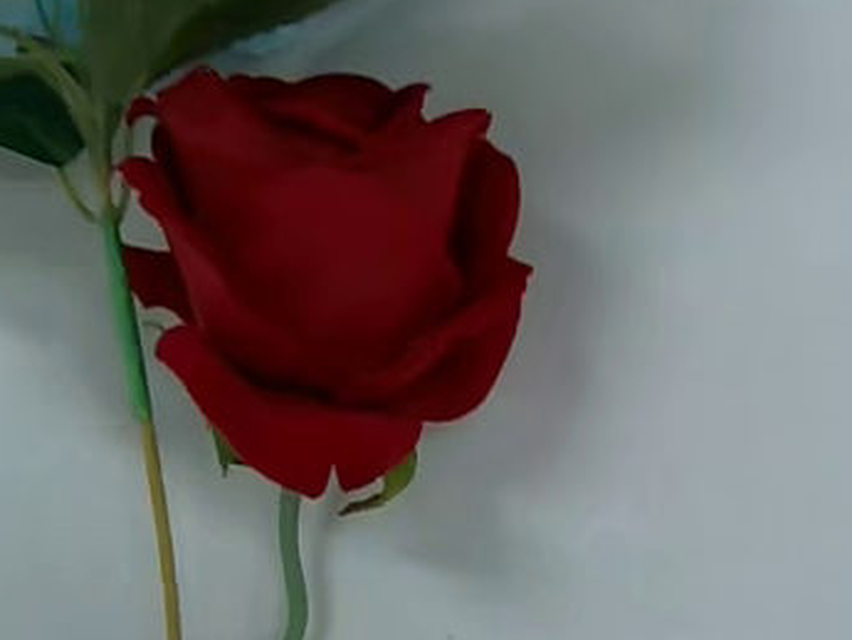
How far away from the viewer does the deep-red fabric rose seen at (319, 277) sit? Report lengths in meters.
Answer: I'd estimate 0.174 meters.
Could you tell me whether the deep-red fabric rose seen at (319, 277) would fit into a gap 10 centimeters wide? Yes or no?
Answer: yes
